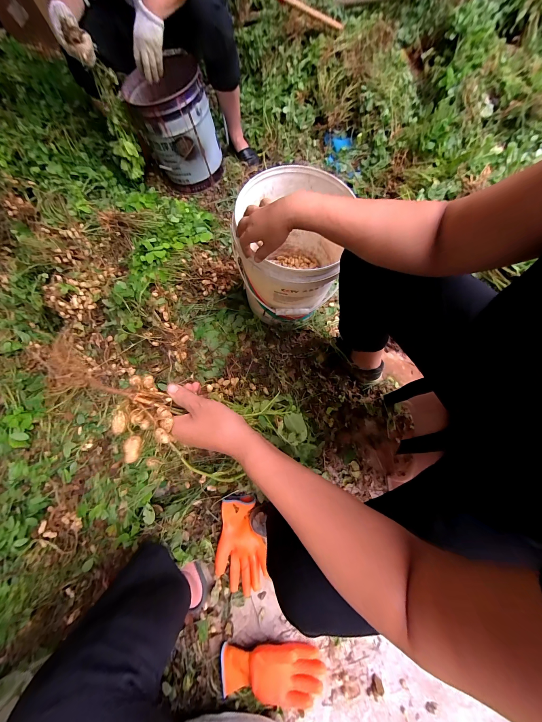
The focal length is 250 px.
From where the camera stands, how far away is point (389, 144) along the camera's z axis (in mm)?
1057

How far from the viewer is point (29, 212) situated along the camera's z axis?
0.952 meters

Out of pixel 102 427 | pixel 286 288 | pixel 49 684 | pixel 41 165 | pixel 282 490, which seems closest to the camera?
pixel 282 490

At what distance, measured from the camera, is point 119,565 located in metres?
0.665

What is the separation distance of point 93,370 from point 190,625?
74.2cm

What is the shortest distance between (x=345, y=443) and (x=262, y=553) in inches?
15.20

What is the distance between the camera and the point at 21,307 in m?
0.829

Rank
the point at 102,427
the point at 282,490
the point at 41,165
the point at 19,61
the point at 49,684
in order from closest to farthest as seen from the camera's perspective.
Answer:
the point at 282,490 → the point at 49,684 → the point at 102,427 → the point at 41,165 → the point at 19,61

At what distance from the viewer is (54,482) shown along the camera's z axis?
0.674 metres

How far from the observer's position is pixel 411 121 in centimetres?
106.1

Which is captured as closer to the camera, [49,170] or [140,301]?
[140,301]

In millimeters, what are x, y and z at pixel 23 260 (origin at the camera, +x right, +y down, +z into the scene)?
(-837, -340, 830)

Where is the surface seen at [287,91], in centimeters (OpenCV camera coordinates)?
(7.8, -127.8, 116.2)

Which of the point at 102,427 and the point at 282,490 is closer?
the point at 282,490

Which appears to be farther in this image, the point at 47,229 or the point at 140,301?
the point at 47,229

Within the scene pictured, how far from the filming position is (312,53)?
1092mm

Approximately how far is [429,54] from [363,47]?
13.92 inches

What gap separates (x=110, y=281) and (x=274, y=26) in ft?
5.164

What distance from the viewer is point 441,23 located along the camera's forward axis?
109.1 centimetres

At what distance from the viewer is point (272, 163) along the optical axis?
1.102m

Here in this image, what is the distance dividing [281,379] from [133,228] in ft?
2.557

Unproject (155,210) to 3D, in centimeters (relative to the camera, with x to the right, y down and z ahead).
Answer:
(-47.2, -61.1, 99.8)

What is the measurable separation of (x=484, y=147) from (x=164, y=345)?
116.7cm
